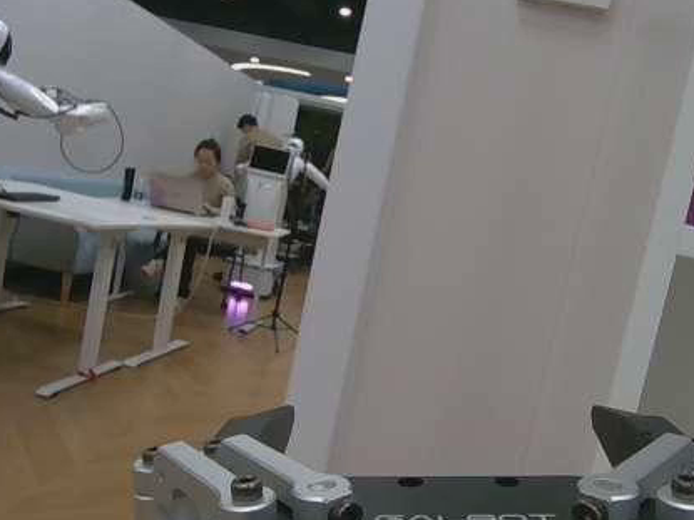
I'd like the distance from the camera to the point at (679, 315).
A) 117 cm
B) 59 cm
B
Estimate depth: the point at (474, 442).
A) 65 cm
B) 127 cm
A
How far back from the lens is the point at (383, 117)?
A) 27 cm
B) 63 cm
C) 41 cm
B
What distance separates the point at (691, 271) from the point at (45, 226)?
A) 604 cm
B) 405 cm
B
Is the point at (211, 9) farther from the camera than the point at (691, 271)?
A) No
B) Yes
B
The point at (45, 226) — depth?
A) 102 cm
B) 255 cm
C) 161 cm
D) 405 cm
D
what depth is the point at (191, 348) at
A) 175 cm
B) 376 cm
B
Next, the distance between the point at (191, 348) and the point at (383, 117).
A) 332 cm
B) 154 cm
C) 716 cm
A
